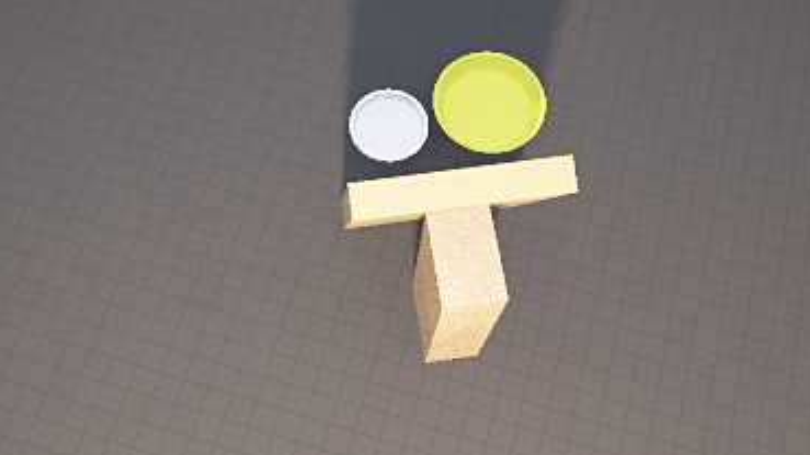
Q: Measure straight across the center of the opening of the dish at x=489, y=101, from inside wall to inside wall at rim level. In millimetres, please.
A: 96 mm
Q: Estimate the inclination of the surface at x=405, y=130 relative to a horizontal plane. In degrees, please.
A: 0°
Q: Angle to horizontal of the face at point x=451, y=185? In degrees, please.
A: 18°
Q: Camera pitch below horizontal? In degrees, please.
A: 71°
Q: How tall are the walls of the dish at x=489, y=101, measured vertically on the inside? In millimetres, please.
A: 16 mm
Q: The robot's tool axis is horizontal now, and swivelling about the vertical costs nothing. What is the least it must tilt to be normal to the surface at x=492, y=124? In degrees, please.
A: 90°
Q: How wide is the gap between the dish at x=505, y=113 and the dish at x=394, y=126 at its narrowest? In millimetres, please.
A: 8 mm
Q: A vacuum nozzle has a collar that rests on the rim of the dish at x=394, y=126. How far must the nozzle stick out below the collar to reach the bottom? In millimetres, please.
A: 9 mm
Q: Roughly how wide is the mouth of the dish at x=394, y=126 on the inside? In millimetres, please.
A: 66 mm
